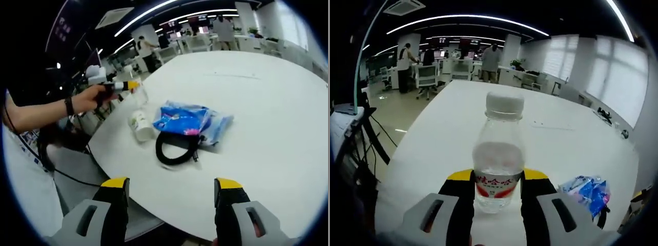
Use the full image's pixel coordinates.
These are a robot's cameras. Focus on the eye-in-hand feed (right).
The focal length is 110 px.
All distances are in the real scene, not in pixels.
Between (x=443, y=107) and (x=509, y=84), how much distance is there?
299.8 cm

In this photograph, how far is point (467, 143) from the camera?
0.970 ft

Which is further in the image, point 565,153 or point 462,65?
point 462,65

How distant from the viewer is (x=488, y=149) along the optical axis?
87 millimetres

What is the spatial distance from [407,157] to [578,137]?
66.3 centimetres

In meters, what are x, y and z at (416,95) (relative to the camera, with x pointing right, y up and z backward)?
(-2.177, 0.726, -2.268)

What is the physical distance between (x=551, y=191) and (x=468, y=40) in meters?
3.341

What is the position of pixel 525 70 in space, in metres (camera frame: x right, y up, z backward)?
(0.971, 1.815, -3.408)

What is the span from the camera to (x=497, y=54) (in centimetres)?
225.4

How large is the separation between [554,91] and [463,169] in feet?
10.796

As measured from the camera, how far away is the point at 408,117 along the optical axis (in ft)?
4.930

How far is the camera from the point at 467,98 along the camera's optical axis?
557 millimetres

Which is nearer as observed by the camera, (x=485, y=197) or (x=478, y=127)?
(x=485, y=197)

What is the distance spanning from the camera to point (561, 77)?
2.893m

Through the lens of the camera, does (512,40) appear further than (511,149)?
Yes

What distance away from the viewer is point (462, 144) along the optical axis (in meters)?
0.285

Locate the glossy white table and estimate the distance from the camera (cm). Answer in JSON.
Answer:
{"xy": [571, 149], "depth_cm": 34.3}

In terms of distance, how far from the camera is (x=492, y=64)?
239.2 cm
